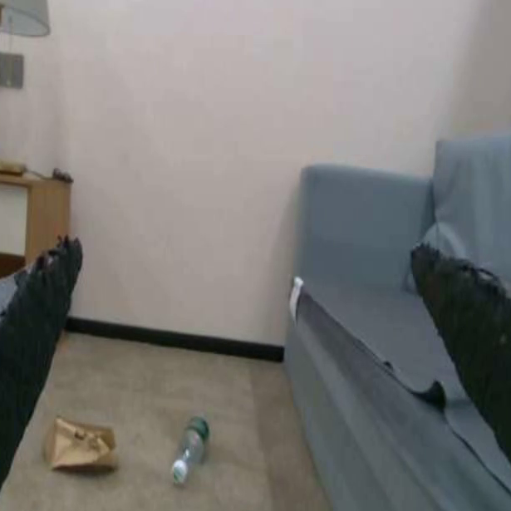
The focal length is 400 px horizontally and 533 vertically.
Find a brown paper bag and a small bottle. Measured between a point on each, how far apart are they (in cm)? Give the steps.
Brown paper bag: at (76, 446), depth ≈ 85.0 cm
Small bottle: at (195, 435), depth ≈ 92.3 cm
Difference across the image ≈ 24.8 cm
Depth difference = 92.3 - 85.0 = 7.3 cm
Distance = √(difference across the image² + depth difference²) = √(24.8² + 7.3²) = 25.9 cm
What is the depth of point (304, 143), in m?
1.49
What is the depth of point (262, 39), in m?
1.46
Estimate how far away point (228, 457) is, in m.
0.98
